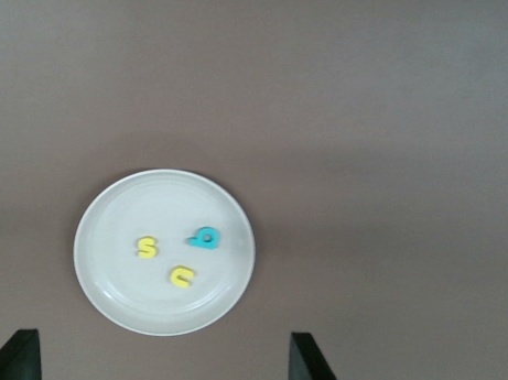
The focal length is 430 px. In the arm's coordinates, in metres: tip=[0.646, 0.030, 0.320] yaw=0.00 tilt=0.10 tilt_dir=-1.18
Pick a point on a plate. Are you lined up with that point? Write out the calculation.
Plate: pixel (165, 242)
Where the gripper would land: (172, 182)
Gap right in the image ≈ -0.009 m
Gap up in the image ≈ -0.072 m
Image right, in the arm's axes = (cos(yaw), sin(yaw)) = (cos(0.00), sin(0.00)) = (1.000, 0.000)
Image up, in the arm's axes = (-sin(yaw), cos(yaw)) = (0.000, 1.000)
Move = gap right × image right + gap up × image up = -0.009 × (1.000, 0.000) + (-0.072) × (0.000, 1.000) = (-0.009, -0.072) m
Target = tip + move = (0.646, 0.030) + (-0.009, -0.072) = (0.637, -0.042) m
Distance to move = √((-0.009)² + (-0.072)²) = 0.073 m
Lined up (within 0.02 m)? 0.073 ≥ 0.02, so no
